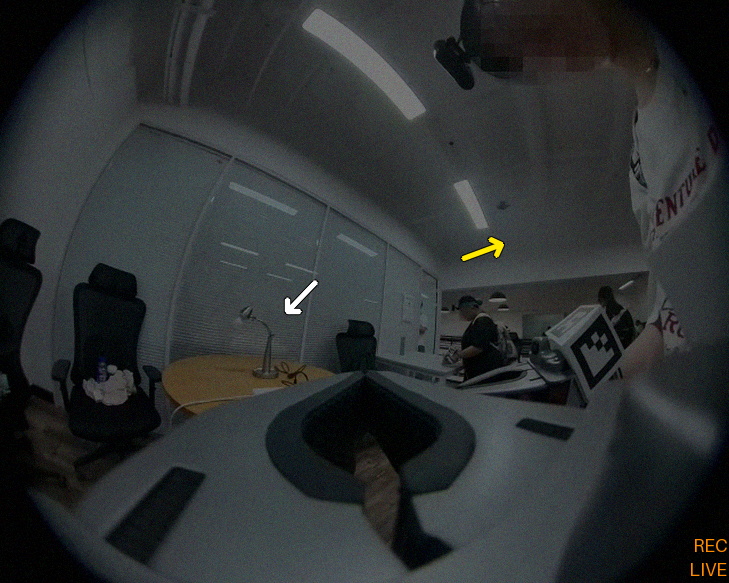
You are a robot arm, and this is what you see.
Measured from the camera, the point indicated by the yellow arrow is 3.2 m away.
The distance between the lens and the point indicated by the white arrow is 1.4 m.
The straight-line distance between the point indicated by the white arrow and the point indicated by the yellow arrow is 4.4 m.
